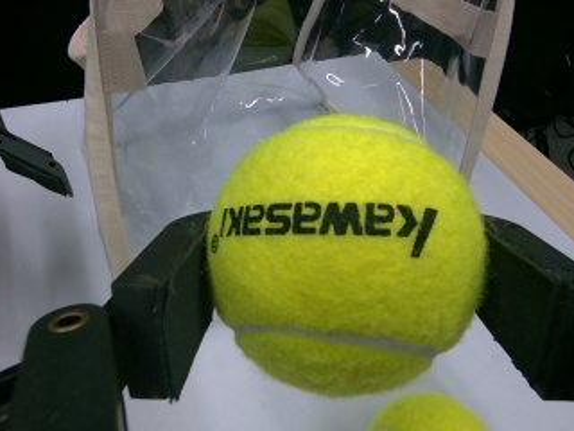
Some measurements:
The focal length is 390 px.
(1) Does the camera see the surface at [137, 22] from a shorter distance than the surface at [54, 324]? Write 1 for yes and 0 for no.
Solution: 0
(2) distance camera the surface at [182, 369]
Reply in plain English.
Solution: The surface at [182, 369] is at a depth of 3.0 inches.
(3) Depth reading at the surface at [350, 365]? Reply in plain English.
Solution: Looking through the camera, the surface at [350, 365] is about 2.9 inches away.
